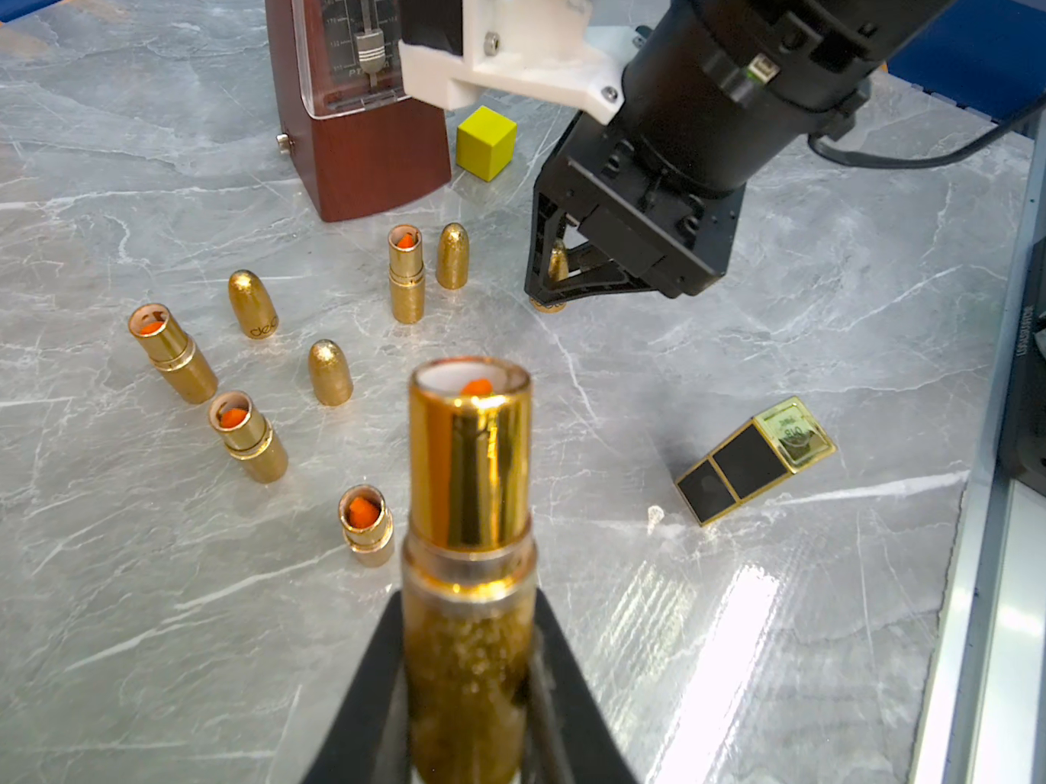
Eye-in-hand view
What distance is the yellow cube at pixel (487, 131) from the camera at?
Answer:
13.3 inches from the camera.
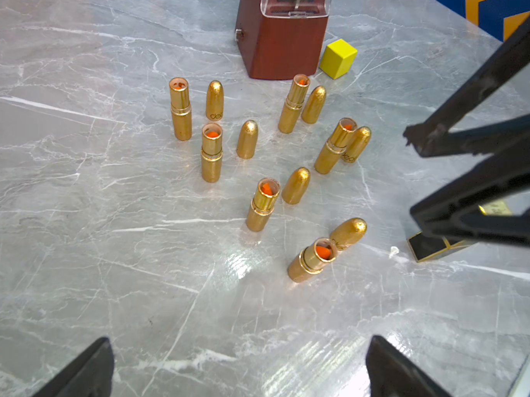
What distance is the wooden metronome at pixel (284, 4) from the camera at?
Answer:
10.9 inches from the camera.
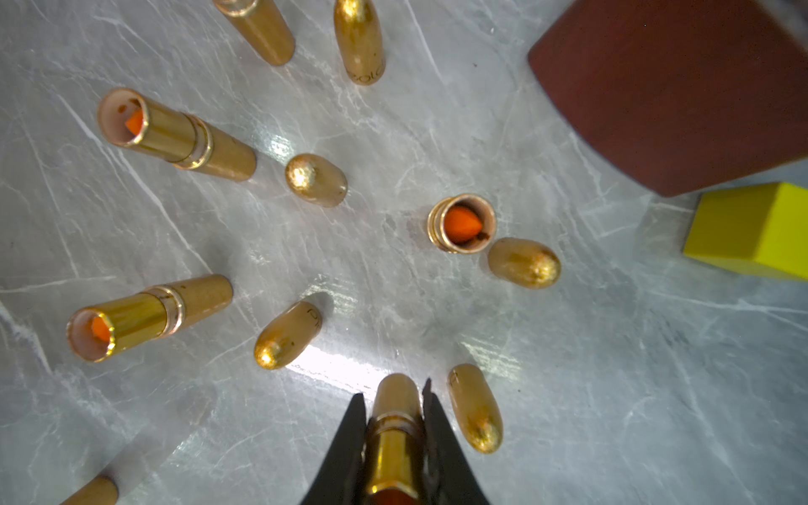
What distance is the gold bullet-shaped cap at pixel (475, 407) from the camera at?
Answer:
4.5 inches from the camera.
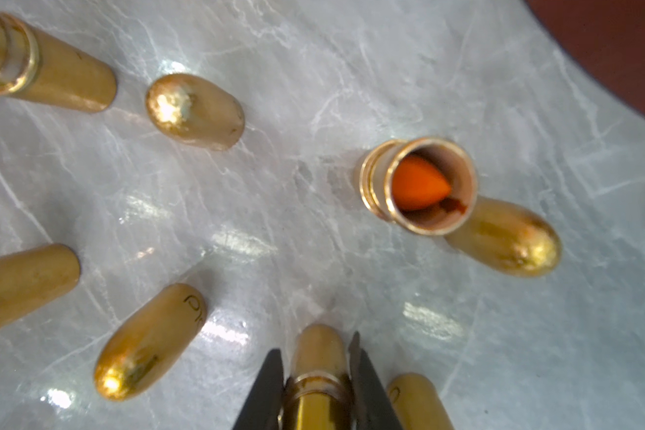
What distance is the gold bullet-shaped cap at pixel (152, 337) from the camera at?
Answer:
3.5 inches from the camera.
